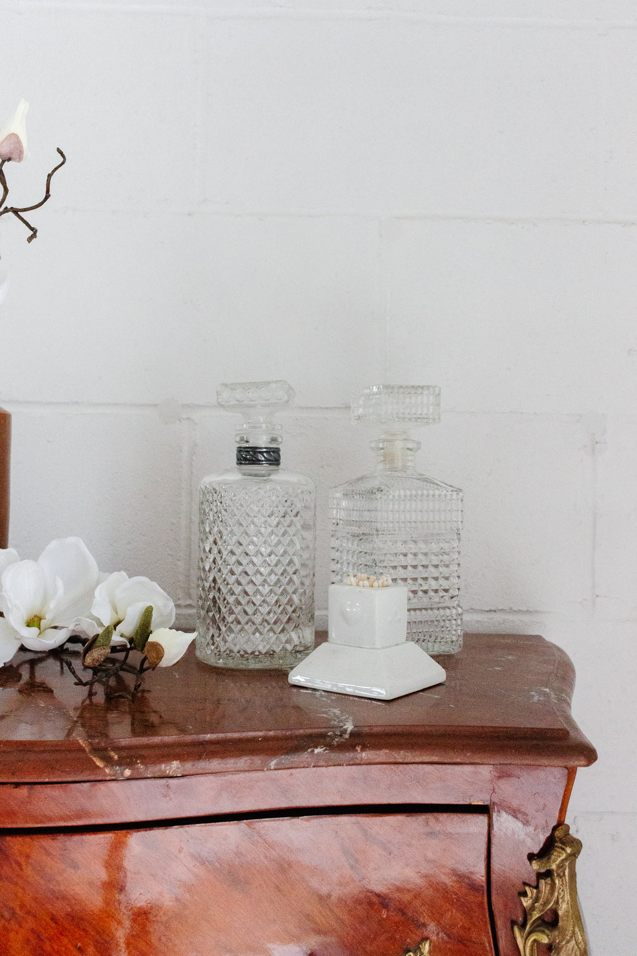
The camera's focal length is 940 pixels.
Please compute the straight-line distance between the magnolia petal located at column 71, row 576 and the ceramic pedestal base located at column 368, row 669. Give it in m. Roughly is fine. 0.26m
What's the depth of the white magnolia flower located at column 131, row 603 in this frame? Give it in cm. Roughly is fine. 75cm
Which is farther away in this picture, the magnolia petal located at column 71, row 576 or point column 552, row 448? point column 552, row 448
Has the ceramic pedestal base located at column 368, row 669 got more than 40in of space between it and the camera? no
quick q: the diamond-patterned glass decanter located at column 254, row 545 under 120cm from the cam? yes
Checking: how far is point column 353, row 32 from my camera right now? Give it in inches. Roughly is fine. 40in
